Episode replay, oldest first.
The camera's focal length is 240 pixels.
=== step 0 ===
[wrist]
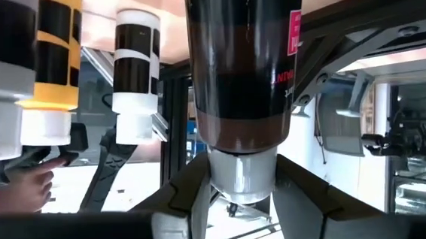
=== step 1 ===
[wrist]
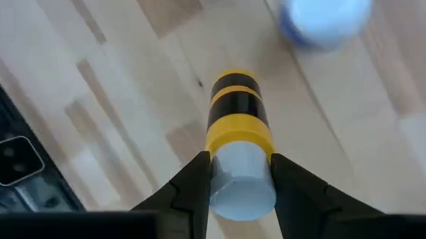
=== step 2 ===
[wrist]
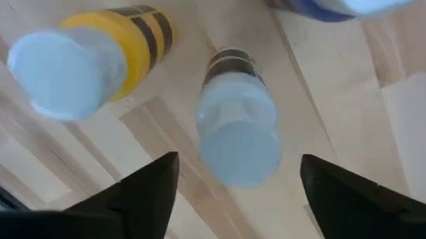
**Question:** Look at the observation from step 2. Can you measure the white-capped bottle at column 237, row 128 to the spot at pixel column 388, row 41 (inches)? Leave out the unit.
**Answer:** 5.5

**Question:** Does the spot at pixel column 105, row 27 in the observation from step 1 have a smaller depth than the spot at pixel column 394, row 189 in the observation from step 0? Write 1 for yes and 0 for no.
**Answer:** 1

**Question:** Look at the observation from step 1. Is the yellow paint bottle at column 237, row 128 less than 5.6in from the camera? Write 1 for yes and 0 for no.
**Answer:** 1

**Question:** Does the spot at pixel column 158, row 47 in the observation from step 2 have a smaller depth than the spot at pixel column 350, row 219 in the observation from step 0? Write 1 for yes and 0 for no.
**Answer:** 0

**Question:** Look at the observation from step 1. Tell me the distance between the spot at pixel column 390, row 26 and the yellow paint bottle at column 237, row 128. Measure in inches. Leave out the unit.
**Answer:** 5.7

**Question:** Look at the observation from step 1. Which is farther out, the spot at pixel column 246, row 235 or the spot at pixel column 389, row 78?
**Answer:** spot at pixel column 246, row 235

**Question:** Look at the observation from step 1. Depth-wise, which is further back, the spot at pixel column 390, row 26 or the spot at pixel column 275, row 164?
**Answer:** spot at pixel column 390, row 26

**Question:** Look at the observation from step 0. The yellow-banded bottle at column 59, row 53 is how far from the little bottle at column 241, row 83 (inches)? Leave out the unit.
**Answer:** 5.2

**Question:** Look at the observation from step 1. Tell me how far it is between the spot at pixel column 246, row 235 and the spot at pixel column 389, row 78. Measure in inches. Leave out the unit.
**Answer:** 7.2

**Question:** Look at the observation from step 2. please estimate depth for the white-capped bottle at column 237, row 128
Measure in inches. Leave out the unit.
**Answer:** 3.0

